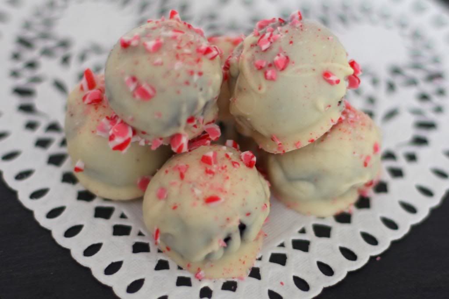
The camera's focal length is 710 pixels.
**How far does the white chocolate truffle ball located at (288, 84) sit from the crushed peppermint candy piece located at (120, 137)? Round it.**
Looks like 5 cm.

**What's the peppermint oreo pop located at (164, 80)'s width? Round it.**
Probably around 3 cm.

**width check, the white chocolate truffle ball located at (288, 84) vs 1.3 cm: is it wider**
yep

**What distance separates the crushed peppermint candy piece located at (120, 137) from the camera? Round it.**
19 cm or so.

